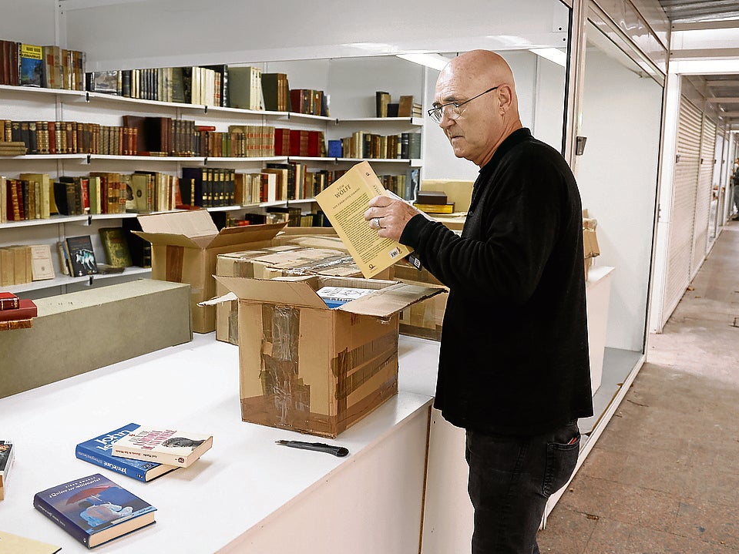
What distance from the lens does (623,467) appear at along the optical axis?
3.81 meters

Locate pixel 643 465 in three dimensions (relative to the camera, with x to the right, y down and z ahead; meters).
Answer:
(1.50, 1.03, 3.85)

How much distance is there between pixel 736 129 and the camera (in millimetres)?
15101

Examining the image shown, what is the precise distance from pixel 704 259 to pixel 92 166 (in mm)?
10514

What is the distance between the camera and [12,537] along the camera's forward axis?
123 centimetres

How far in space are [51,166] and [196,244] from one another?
315 cm

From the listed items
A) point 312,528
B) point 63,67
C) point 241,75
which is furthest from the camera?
point 241,75

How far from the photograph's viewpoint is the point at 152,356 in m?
2.38

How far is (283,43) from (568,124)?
1.52 meters

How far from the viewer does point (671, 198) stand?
6595 millimetres

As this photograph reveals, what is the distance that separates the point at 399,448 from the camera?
195 cm

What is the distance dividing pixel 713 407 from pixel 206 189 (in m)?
4.26

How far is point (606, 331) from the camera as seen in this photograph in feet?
18.7

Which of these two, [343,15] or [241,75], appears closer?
[343,15]

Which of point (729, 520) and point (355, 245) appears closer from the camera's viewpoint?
point (355, 245)

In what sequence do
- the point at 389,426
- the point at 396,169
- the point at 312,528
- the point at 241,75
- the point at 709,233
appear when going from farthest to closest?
1. the point at 709,233
2. the point at 396,169
3. the point at 241,75
4. the point at 389,426
5. the point at 312,528

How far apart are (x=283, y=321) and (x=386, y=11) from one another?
6.45ft

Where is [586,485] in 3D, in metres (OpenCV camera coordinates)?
(1.11, 1.06, 3.59)

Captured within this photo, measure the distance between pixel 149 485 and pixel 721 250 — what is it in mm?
14009

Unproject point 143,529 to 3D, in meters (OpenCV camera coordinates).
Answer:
(-0.42, 0.47, 1.31)

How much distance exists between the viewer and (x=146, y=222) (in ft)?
8.41

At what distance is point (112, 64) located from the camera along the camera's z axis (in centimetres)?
444

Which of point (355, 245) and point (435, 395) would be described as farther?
point (435, 395)
